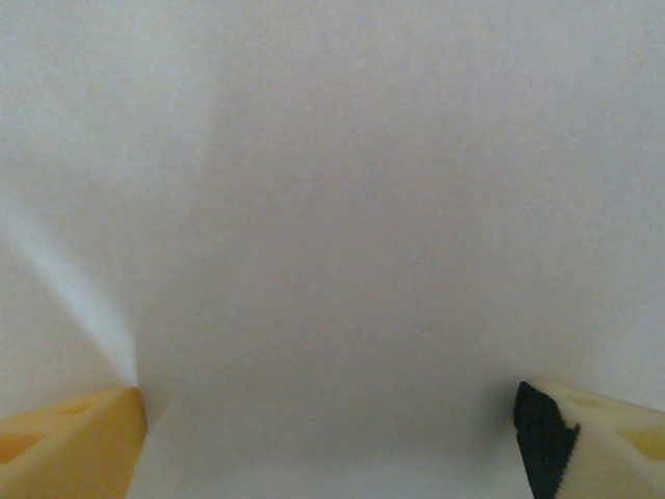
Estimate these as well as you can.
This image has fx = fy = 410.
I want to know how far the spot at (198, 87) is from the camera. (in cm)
8.1 cm.

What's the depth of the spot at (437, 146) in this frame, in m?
0.083 m.

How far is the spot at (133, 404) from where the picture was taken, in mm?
85 mm.

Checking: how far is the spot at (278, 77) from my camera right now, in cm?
8.1 cm.

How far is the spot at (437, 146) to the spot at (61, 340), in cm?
9.2 cm.

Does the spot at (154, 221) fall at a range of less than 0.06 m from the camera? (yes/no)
No.

